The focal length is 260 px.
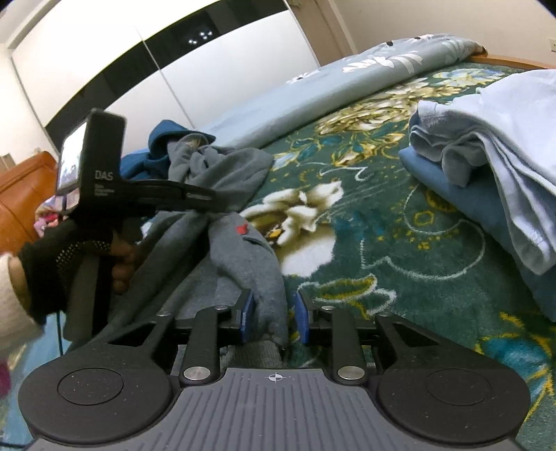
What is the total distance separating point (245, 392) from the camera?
51mm

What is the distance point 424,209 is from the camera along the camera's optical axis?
0.18 metres

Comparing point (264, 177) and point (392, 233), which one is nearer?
point (392, 233)

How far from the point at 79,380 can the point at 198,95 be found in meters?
1.94

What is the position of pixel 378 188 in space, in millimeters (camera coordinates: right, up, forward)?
(97, 46, 228)

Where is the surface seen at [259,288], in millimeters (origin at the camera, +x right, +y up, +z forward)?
(-9, -30, 149)

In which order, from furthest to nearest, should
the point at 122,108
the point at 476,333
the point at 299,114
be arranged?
the point at 122,108
the point at 299,114
the point at 476,333

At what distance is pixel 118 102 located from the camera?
1.46 m

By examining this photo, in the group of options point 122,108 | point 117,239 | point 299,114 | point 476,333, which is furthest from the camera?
point 122,108

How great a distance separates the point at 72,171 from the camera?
5.83 inches

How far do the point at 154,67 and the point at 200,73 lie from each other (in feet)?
1.14

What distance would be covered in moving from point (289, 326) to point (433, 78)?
0.64 m

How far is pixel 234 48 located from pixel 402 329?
77.58 inches

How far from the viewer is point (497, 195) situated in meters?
0.10

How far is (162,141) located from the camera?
21.75 inches

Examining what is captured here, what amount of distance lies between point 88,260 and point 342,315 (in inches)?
7.39

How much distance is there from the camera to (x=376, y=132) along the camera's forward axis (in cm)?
33.3

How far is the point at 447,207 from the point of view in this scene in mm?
168

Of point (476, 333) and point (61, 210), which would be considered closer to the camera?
point (476, 333)

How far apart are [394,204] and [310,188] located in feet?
0.37

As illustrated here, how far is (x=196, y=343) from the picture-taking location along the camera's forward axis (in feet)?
0.23

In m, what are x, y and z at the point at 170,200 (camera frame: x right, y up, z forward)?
(-0.091, 0.032, 0.211)

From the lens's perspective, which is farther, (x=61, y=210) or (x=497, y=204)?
(x=61, y=210)
